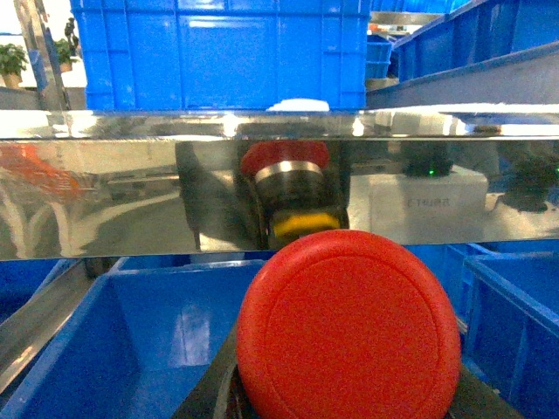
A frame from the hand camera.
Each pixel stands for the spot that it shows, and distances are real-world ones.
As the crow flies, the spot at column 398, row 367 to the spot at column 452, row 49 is 72 cm.
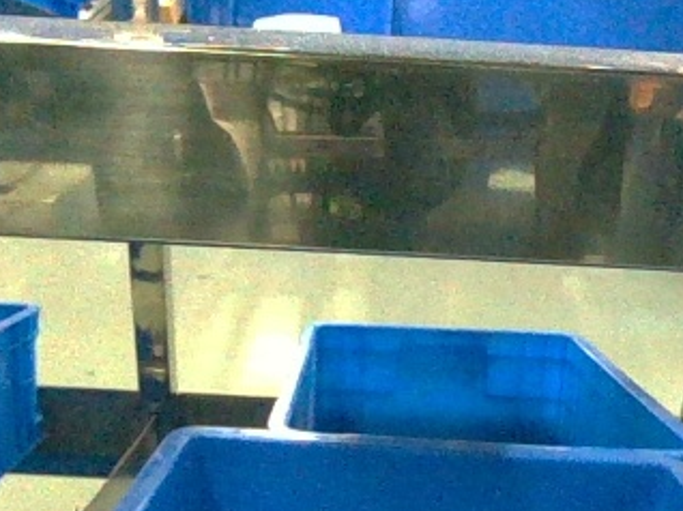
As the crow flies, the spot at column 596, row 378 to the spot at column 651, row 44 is 42 cm.
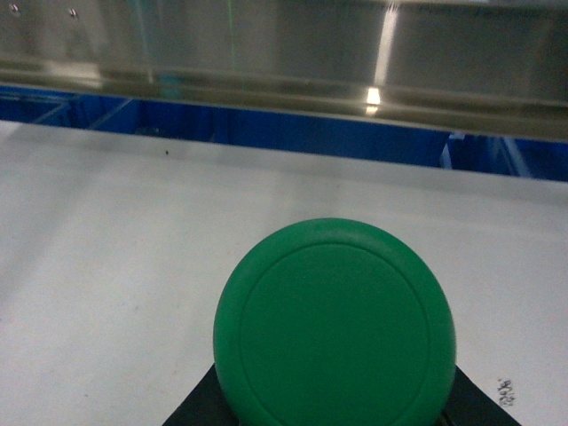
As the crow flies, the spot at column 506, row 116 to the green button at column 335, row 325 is 32 cm.
